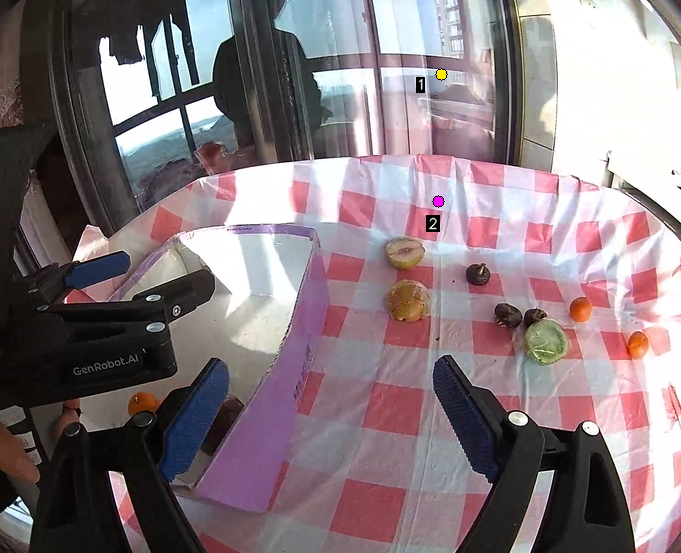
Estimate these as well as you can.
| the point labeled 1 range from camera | 51.2 centimetres |
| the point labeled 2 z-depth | 41.9 centimetres |
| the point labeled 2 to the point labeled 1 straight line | 38.3 centimetres |
